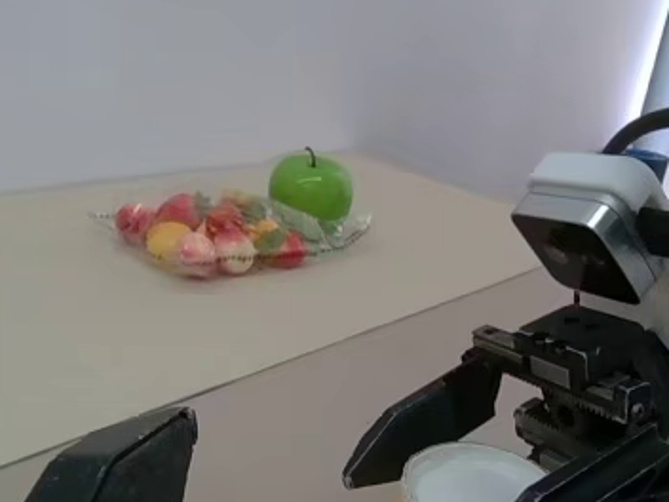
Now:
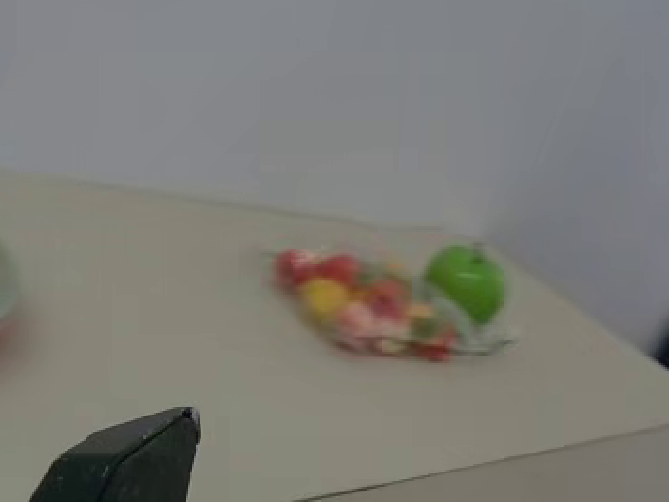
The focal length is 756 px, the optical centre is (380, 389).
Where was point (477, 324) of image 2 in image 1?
[326, 221]
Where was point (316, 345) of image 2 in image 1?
[163, 284]
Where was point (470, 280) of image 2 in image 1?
[310, 184]
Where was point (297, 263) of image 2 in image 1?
[132, 215]
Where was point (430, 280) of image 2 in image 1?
[274, 195]
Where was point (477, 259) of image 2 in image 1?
[313, 162]
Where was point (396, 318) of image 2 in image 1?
[237, 238]
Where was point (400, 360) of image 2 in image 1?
[254, 276]
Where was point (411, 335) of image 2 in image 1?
[255, 249]
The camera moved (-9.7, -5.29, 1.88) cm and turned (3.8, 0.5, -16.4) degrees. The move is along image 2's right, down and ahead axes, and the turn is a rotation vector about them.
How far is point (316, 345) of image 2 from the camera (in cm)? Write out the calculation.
Same point in image 1: (163, 284)
Lens distortion: small
Corrected for the turn = (163, 284) rotated by (-3.8, -0.5, 16.4) degrees = (189, 277)
Shift in x = 189 − 316 = -127 px
Pixels from centre = 189 − 380 = -191 px
Depth = (focal length × move right − pixels from centre × move ahead) / shift = (756 × (-9.7) − (-191) × 1.88) / (-127) = (-7333.2 − (-359.08)) / (-127) = -6974.12 / (-127) = 54.9 cm
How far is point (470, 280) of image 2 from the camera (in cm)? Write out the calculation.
Same point in image 1: (310, 184)
Lens distortion: small
Corrected for the turn = (310, 184) rotated by (-3.8, -0.5, 16.4) degrees = (357, 224)
Shift in x = 357 − 470 = -113 px
Pixels from centre = 357 − 380 = -23 px
Depth = (focal length × move right − pixels from centre × move ahead) / shift = (756 × (-9.7) − (-23) × 1.88) / (-113) = (-7333.2 − (-43.24)) / (-113) = -7289.96 / (-113) = 64.5 cm
